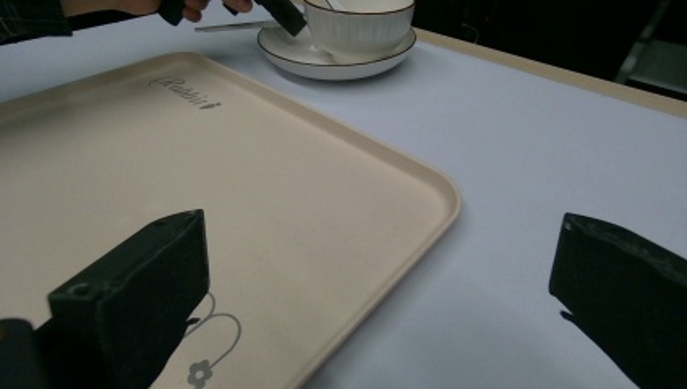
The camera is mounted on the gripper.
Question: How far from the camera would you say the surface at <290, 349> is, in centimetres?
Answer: 17.1

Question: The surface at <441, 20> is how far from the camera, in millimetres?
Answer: 1180

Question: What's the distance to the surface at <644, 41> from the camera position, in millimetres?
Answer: 963

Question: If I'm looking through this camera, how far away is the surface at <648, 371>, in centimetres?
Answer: 6.6

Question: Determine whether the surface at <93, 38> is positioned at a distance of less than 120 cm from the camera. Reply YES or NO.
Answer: YES

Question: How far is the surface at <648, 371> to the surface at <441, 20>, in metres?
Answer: 1.304

